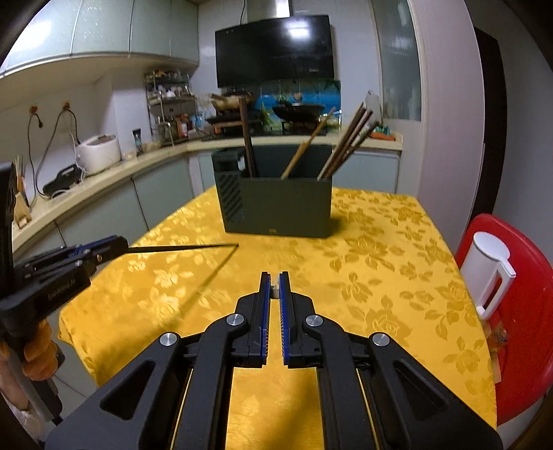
In terms of depth, which comes first from the camera: the spot at x=232, y=260 or the spot at x=122, y=164? Pretty sure it's the spot at x=232, y=260.
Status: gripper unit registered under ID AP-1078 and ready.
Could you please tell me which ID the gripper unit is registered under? The gripper unit is registered under ID AP-1078.
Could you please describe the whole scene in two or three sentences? A yellow surface with a floral pattern fills the middle of a kitchen, and a dark container holding several wooden sticks stands on it. Behind it are a long counter, pale cabinets, cookware and a black screen on the wall. Black equipment reaches in from the bottom and left, and a red chair-like object is at the right.
ok so the spot at x=275, y=289 and the spot at x=262, y=162, which one is further away from the camera in this shot The spot at x=262, y=162 sits farther back.
As seen in the photo, which lies farther from the camera: the spot at x=309, y=404 or the dark green utensil holder at x=277, y=208? The dark green utensil holder at x=277, y=208 is the farther one.
Tell me the distance from the viewpoint to the spot at x=233, y=126. Use inches. Roughly is fine. 47 in or so.
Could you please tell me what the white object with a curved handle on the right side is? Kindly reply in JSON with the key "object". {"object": "jug"}
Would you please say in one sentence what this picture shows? The picture shows a kitchen with a dark green container of wooden sticks on a yellow floral surface, and black equipment in the foreground.
